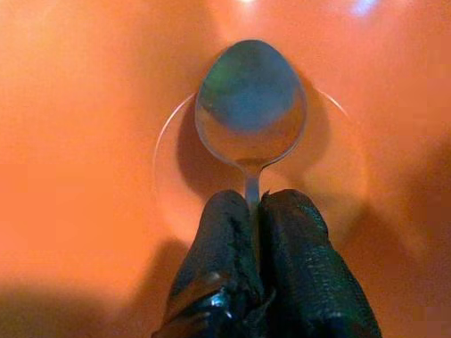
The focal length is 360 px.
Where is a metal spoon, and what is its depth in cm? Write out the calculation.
Pixel: (250, 111)
Edge pixels: (218, 159), (285, 58)
Size in the image = sqrt((285 - 218)^2 + (159 - 58)^2) = 121 px
Real size: about 4.5 cm
Distance from the camera = focal length * real size / size in the image = 360 * 4.5 / 121 = 13.4 cm
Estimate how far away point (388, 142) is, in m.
0.135
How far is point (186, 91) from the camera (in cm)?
14.2
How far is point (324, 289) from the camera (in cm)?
6.1
